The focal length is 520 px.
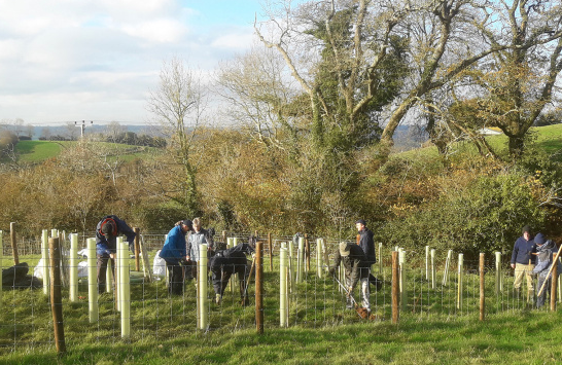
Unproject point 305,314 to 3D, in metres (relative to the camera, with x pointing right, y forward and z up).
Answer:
(0.39, 8.35, -2.13)

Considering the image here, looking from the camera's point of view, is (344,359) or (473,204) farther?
(473,204)

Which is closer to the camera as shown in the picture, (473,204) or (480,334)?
(480,334)

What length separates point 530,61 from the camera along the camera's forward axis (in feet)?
82.6

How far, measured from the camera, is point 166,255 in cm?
940

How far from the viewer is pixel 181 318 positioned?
7.64 m

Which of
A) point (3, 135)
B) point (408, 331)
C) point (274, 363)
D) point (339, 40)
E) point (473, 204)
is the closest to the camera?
point (274, 363)

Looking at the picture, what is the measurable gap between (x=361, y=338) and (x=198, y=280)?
2.44 meters

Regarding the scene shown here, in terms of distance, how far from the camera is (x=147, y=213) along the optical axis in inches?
1060

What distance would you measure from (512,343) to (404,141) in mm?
20134

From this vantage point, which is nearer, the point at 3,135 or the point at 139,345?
the point at 139,345

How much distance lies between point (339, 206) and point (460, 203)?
4419 mm

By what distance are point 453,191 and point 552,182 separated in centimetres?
551

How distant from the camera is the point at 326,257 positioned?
1063 centimetres

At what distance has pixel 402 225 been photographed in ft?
62.0

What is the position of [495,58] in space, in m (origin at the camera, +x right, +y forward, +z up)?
(10.38, 25.09, 6.02)

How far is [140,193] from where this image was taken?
28668mm

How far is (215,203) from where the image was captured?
23518 millimetres

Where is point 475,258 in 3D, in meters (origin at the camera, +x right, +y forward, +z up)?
(6.65, 17.71, -2.61)

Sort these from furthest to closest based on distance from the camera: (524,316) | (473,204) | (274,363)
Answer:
(473,204), (524,316), (274,363)

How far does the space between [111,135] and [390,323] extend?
35.7 meters

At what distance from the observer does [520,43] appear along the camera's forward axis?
25131 millimetres

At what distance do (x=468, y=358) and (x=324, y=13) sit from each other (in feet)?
72.3
